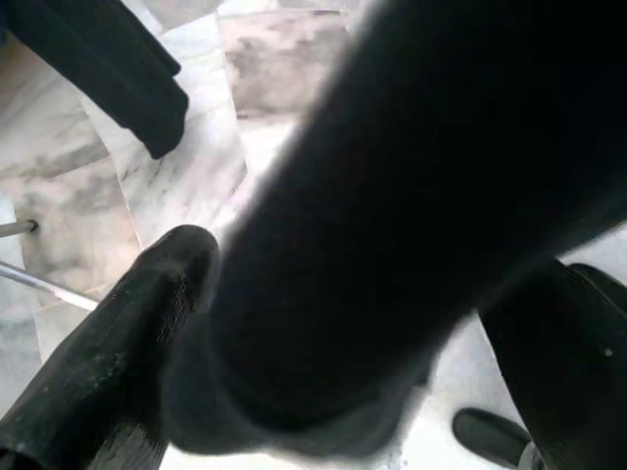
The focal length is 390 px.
Along the optical axis, point (100, 154) is offset behind point (344, 259) by 35.2 in.
In this image, the depth of point (215, 41) is roughly 38.5 in.
Seen from the camera, of point (234, 141) and point (480, 382) the further one is point (234, 141).
In this image, the depth of point (273, 41) is roughly 36.7 in.
Point (215, 41) and point (100, 154) are 15.8 in apart.
